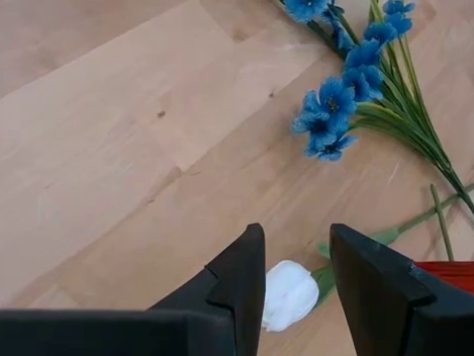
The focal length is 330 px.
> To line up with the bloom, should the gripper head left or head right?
right
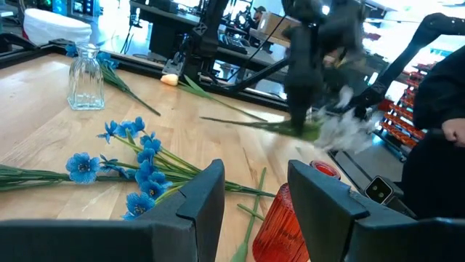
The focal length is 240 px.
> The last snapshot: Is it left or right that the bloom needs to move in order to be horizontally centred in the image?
right
